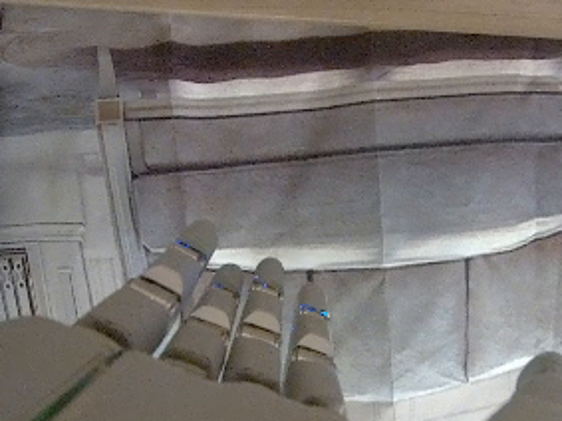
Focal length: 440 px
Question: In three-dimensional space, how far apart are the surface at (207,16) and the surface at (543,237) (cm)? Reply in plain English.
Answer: About 47 cm, straight-line.

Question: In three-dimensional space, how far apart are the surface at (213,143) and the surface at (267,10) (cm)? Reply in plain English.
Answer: About 14 cm, straight-line.

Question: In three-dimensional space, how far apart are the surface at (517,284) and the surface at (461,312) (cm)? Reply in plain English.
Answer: About 9 cm, straight-line.

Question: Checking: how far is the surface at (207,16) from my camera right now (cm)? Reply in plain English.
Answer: The camera is 52 cm from the surface at (207,16).

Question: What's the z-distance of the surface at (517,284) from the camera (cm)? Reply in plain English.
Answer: Roughly 54 cm from the viewpoint.

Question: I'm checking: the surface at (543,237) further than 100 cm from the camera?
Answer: No

